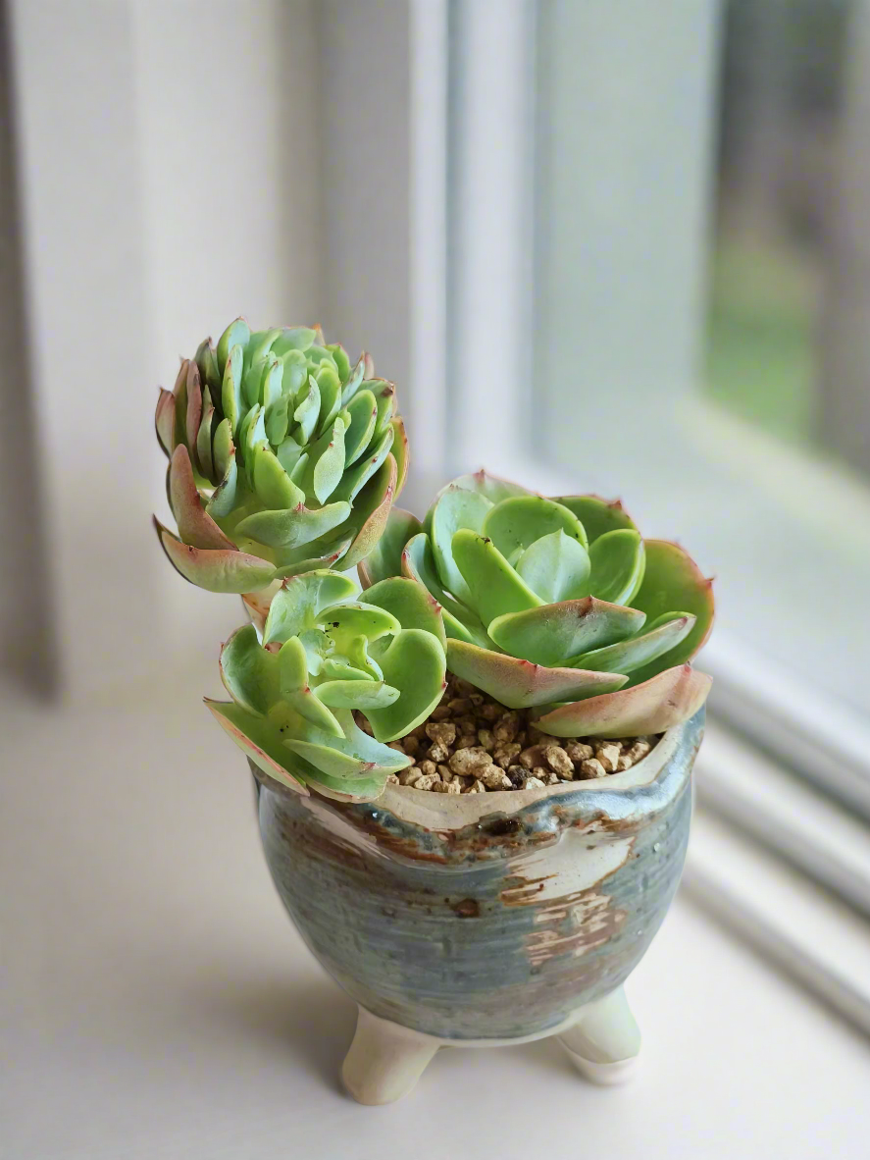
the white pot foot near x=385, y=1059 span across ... 0.02 m.
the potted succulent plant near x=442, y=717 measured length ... 0.16 m.
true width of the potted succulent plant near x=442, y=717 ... 0.10 m.
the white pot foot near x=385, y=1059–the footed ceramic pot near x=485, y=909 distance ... 0.07 m.
